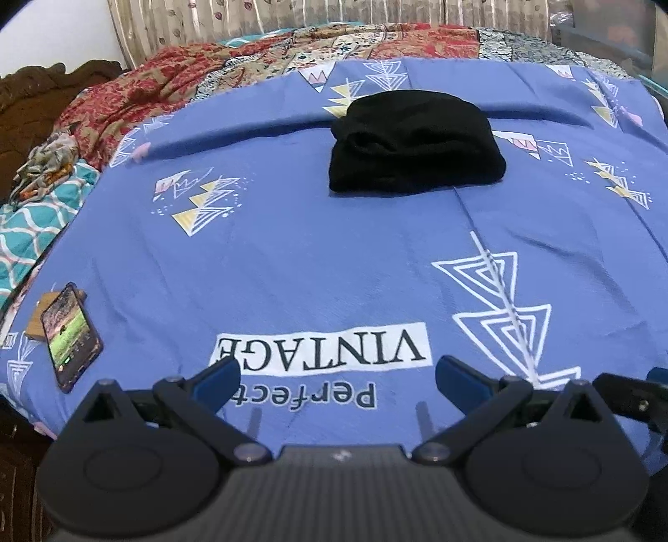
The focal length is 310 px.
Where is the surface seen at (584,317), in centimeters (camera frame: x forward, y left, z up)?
(18.9, -19.1, -2.4)

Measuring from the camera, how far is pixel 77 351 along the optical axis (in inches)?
9.06

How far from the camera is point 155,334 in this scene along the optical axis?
0.782ft

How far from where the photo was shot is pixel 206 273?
0.926 ft

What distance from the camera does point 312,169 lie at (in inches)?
15.51

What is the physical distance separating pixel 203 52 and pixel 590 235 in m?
1.181

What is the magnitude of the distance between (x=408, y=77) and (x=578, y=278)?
48.2 centimetres

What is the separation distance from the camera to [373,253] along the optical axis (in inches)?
10.77

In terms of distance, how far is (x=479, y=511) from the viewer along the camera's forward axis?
4.0 centimetres

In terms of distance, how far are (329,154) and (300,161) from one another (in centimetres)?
4.3

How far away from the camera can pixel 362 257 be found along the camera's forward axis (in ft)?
0.893

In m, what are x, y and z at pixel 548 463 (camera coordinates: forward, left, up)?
(0.047, -0.044, -0.038)

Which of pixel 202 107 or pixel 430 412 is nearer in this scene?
pixel 430 412

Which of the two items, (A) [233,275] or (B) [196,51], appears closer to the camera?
(A) [233,275]

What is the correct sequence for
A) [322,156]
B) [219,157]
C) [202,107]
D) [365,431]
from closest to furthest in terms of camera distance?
[365,431] < [322,156] < [219,157] < [202,107]

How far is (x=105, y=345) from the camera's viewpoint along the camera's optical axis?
238 millimetres

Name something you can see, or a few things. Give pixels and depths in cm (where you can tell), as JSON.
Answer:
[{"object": "phone", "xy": [71, 337]}, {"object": "red patterned blanket", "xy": [125, 100], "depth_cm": 59.8}, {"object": "blue printed bedsheet", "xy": [292, 259], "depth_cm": 28.2}]

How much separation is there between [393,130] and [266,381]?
285 mm
